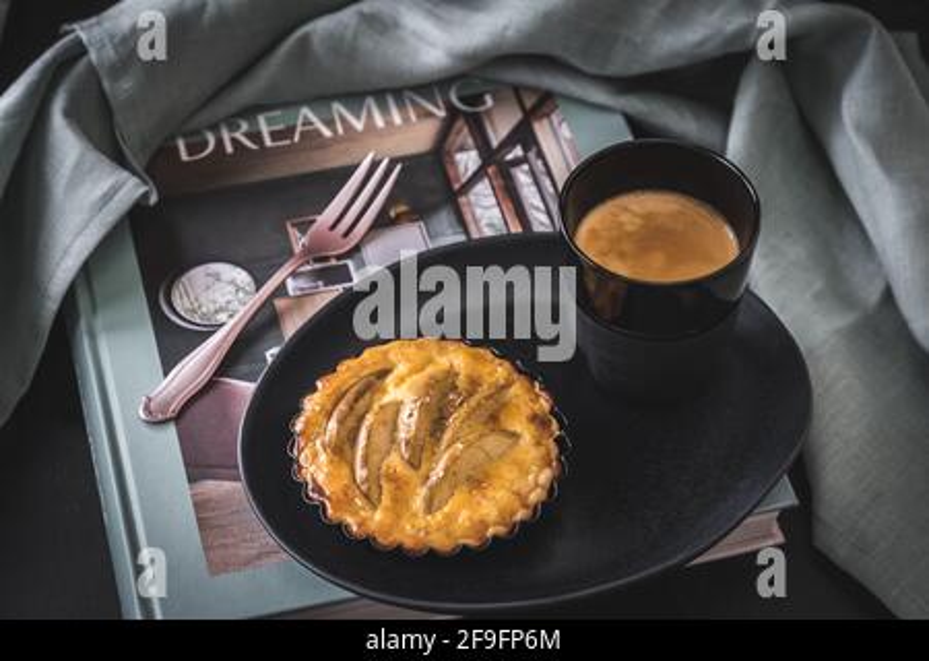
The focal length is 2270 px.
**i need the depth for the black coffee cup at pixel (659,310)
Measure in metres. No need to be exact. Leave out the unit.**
0.79

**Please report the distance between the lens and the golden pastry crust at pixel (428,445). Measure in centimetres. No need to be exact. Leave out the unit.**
82

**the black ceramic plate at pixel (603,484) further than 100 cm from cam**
no

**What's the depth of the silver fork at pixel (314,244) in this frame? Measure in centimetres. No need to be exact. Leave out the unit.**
90

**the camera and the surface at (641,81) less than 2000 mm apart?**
yes

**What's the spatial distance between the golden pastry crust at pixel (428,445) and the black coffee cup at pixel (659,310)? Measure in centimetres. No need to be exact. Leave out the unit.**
10

